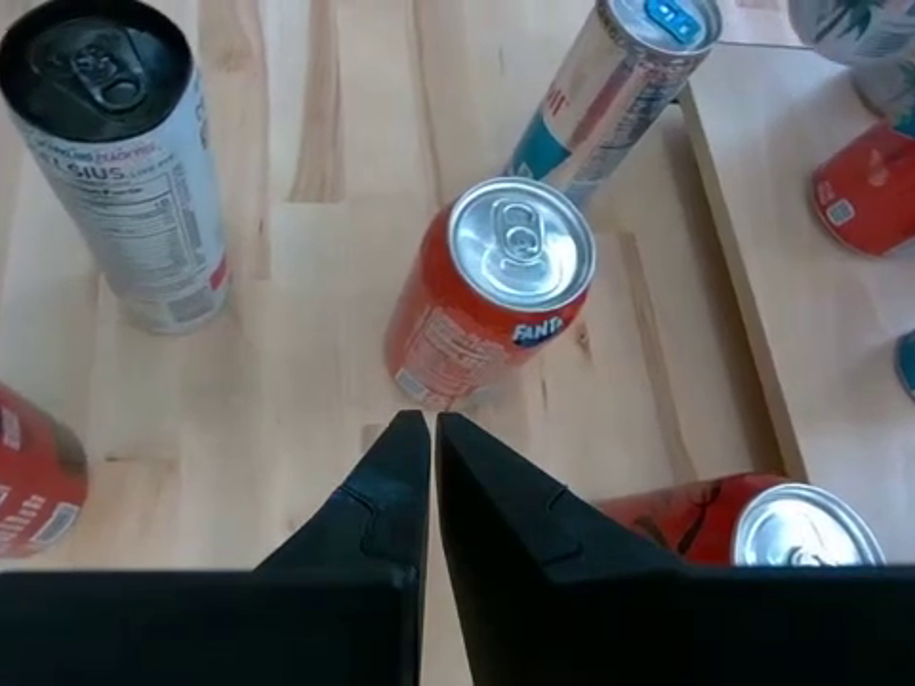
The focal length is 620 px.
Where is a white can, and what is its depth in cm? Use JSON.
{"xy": [94, 60], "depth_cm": 18.1}
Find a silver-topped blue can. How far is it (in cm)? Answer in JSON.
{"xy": [645, 39], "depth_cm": 25.0}
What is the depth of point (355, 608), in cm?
3.5
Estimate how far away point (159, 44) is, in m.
0.19
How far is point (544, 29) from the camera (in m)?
0.43
